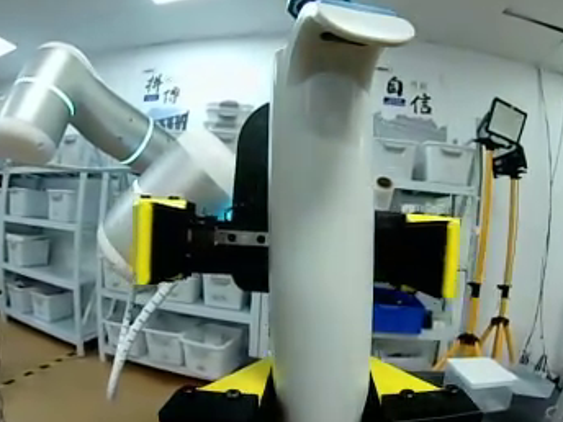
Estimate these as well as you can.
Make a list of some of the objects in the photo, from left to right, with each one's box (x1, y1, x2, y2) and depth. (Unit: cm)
1. white storage bin: [29, 286, 74, 322], 211.9 cm
2. metal shelf: [101, 290, 252, 324], 194.4 cm
3. white storage bin: [105, 321, 147, 358], 195.8 cm
4. white storage bin: [144, 314, 196, 366], 190.6 cm
5. white storage bin: [167, 275, 203, 303], 200.5 cm
6. white storage bin: [182, 324, 242, 379], 185.0 cm
7. white storage bin: [201, 275, 245, 309], 199.5 cm
8. white storage bin: [372, 139, 417, 182], 189.2 cm
9. blue plastic bin: [373, 288, 426, 334], 179.3 cm
10. white storage bin: [416, 142, 475, 186], 184.1 cm
11. white storage bin: [444, 357, 519, 414], 51.0 cm

